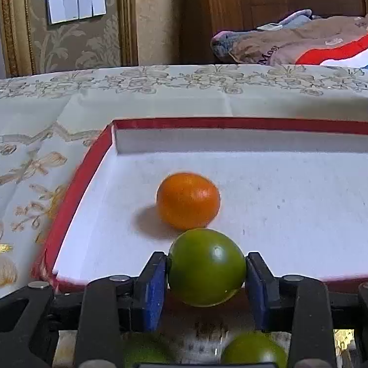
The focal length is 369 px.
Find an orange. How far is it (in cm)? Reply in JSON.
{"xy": [187, 200], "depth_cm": 24.6}
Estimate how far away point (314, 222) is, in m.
0.27
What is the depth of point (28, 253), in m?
0.23
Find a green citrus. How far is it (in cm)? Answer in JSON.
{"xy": [206, 266], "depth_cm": 13.3}
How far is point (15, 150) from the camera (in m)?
0.36
